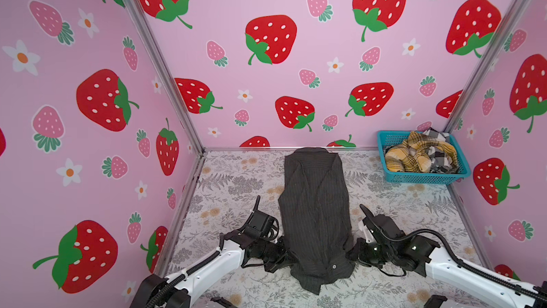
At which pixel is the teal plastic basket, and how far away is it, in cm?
(463, 171), 104.2 cm
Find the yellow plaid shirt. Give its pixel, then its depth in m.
(431, 150), 1.073 m
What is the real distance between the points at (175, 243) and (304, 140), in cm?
70.7
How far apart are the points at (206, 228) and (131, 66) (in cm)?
60.4
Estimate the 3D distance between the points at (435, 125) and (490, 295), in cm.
88.4
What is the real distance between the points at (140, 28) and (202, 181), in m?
0.59
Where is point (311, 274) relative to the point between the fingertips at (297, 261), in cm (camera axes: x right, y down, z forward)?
4.6, 5.3, 2.8
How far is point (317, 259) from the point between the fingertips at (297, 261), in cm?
8.9
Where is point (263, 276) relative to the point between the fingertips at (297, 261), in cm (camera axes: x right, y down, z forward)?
-11.8, 6.6, 4.0
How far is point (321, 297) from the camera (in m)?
0.81
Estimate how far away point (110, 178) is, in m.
0.70
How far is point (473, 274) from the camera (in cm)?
49.2
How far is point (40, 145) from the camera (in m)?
0.52
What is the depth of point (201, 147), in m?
1.24
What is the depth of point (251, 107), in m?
1.09
